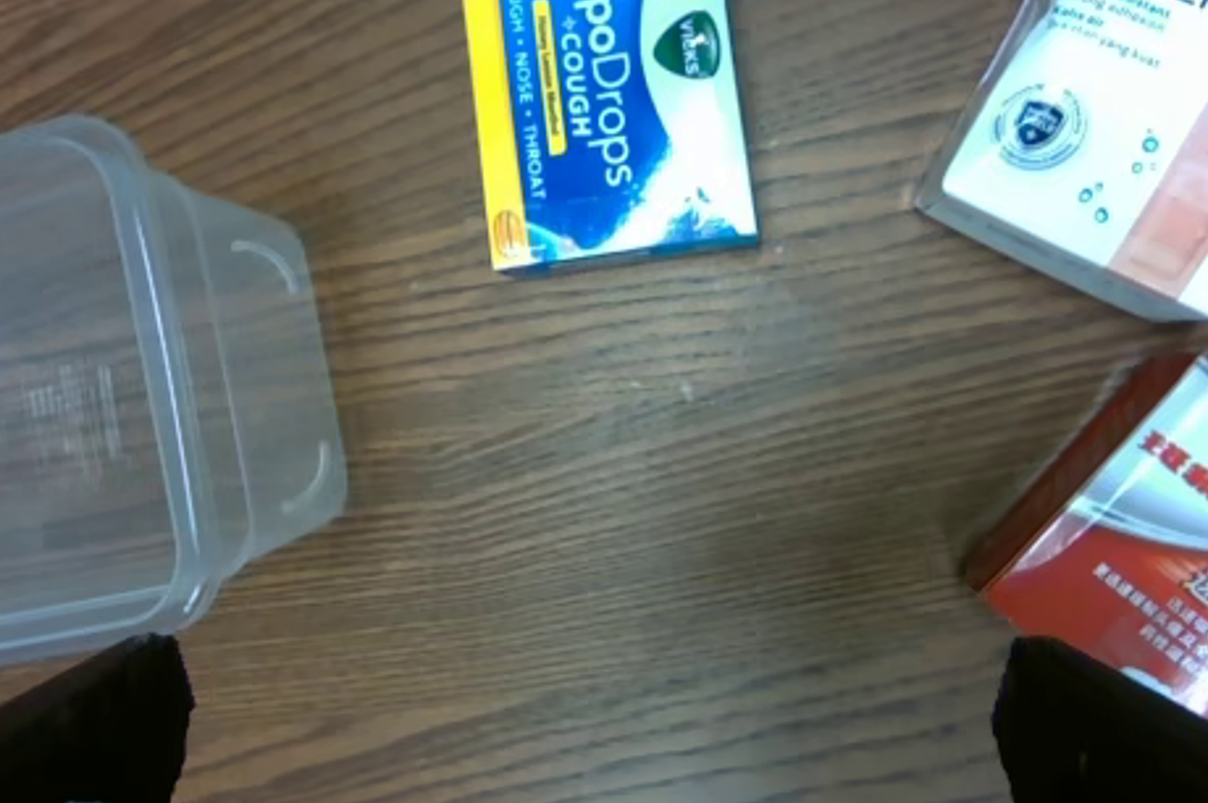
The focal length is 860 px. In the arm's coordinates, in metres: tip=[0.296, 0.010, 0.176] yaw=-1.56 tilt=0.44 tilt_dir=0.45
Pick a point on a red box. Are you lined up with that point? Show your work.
Red box: at (1204, 544)
Going straight down, the gripper lands at: (696, 465)
Error right in the image ≈ 0.132 m
Error up in the image ≈ -0.011 m
Image right, in the arm's axes = (cos(yaw), sin(yaw)) = (cos(-1.56), sin(-1.56)) = (0.011, -1.000)
Image up, in the arm's axes = (-sin(yaw), cos(yaw)) = (1.000, 0.011)
Move = error right · image right + error up · image up = 0.132 · (0.011, -1.000) + (-0.011) · (1.000, 0.011) = (-0.010, -0.132) m
New position = tip + move = (0.296, 0.010) + (-0.010, -0.132) = (0.286, -0.122) m
Distance to move = √((-0.010)² + (-0.132)²) = 0.132 m
Lined up (within 0.02 m)? 0.132 ≥ 0.02, so no
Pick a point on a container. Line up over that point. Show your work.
Container: at (38, 324)
Going straight down, the gripper lands at: (696, 465)
Error right in the image ≈ -0.256 m
Error up in the image ≈ 0.045 m
Image right, in the arm's axes = (cos(yaw), sin(yaw)) = (cos(-1.56), sin(-1.56)) = (0.011, -1.000)
Image up, in the arm's axes = (-sin(yaw), cos(yaw)) = (1.000, 0.011)
Move = error right · image right + error up · image up = -0.256 · (0.011, -1.000) + 0.045 · (1.000, 0.011) = (0.042, 0.256) m
New position = tip + move = (0.296, 0.010) + (0.042, 0.256) = (0.338, 0.266) m
Distance to move = √(0.042² + 0.256²) = 0.259 m
Lined up before the move (within 0.02 m)? 0.259 ≥ 0.02, so no
